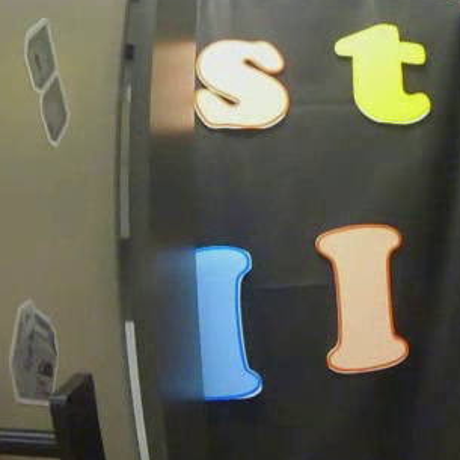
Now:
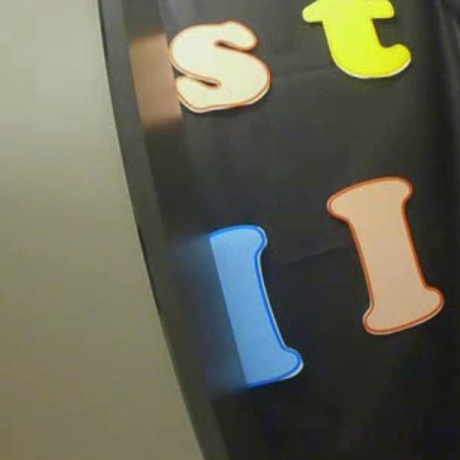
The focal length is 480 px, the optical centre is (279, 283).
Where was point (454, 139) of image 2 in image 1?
[454, 198]
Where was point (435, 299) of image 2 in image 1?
[400, 349]
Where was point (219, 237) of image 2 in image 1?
[205, 254]
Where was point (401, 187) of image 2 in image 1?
[391, 237]
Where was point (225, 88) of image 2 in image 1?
[243, 108]
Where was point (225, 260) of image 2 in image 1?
[207, 276]
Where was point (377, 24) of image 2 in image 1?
[406, 69]
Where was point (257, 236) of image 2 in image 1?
[242, 259]
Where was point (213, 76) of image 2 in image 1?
[234, 93]
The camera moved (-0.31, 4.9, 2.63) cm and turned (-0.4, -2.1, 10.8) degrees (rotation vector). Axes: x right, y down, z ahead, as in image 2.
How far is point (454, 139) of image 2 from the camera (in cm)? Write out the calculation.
Same point in image 1: (454, 198)
Lens distortion: too large to triangulate
Estimated depth: about 84.6 cm
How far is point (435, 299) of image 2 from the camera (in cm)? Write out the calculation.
Same point in image 1: (400, 349)
Lens distortion: too large to triangulate
Estimated depth: about 82.9 cm
